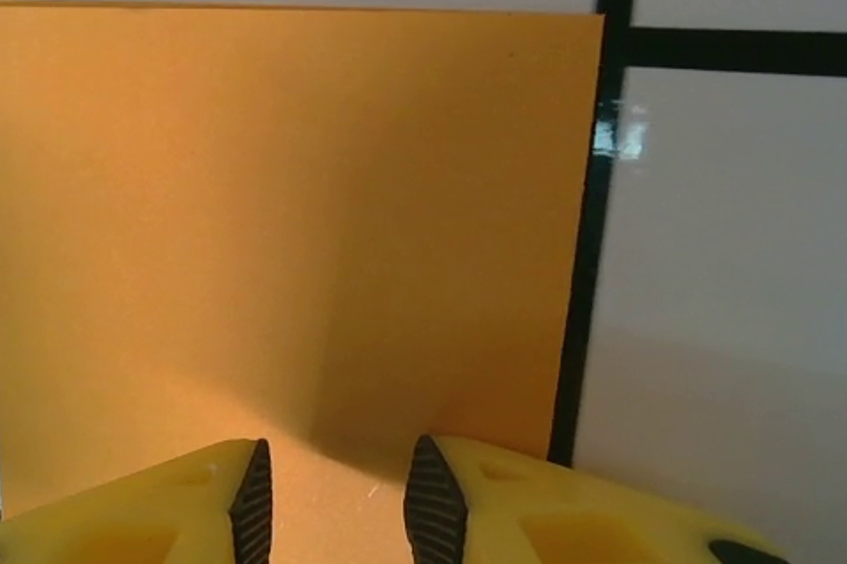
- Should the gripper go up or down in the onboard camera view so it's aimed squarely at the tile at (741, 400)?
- up
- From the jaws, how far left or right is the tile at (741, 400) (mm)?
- right 40 millimeters
